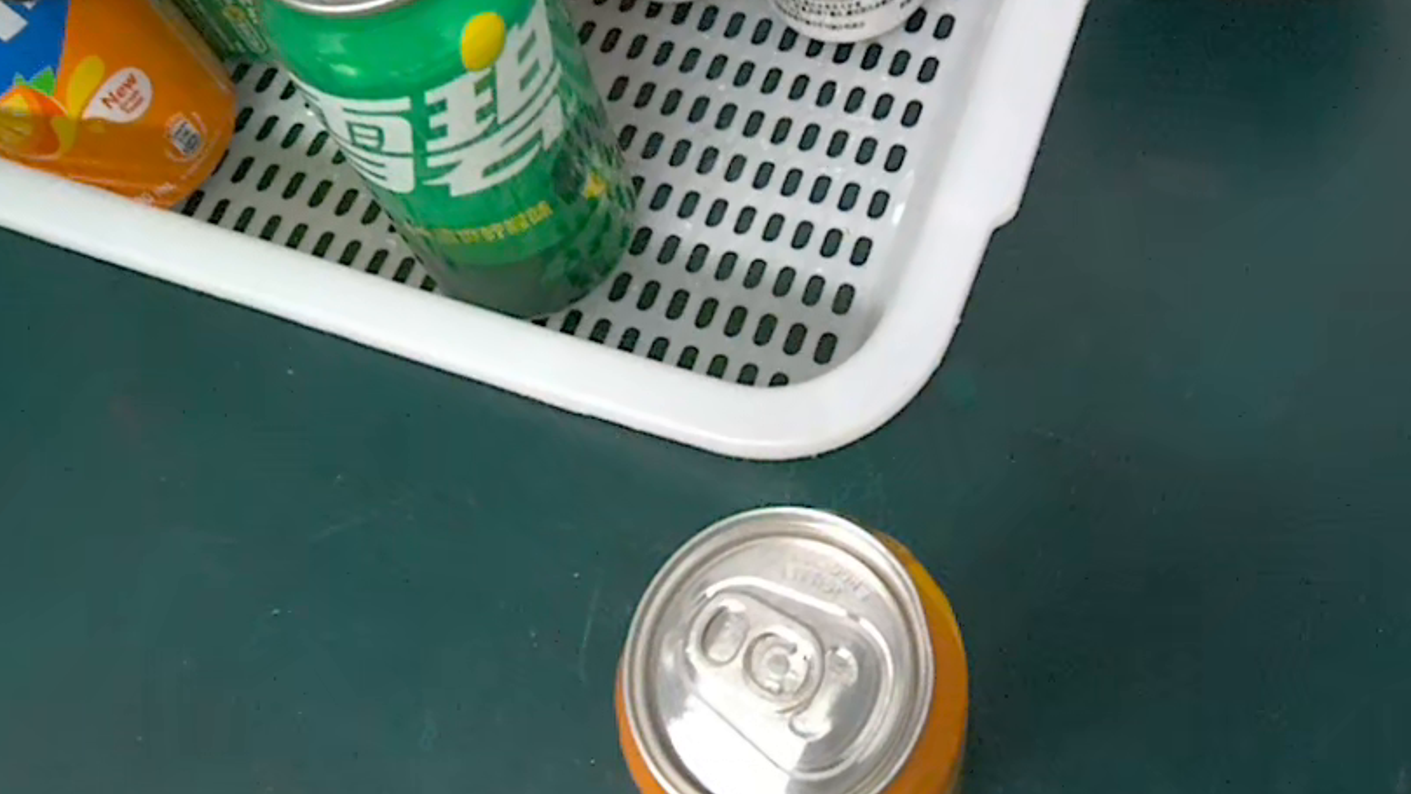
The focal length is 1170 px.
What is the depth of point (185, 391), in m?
0.366
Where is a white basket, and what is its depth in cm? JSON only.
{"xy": [829, 166], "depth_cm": 37.0}
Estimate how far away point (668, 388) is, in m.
0.235
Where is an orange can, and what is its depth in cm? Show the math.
Location: (794, 683)
Opposite edges: (623, 657), (963, 743)
Size in pixels = sqrt((963 - 623)^2 + (743 - 657)^2) = 351 px
Physical size ≈ 6.3 cm
Depth = focal length * physical size / size in pixels = 1170 * 6.3 / 351 = 21.0 cm
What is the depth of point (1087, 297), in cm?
35.5
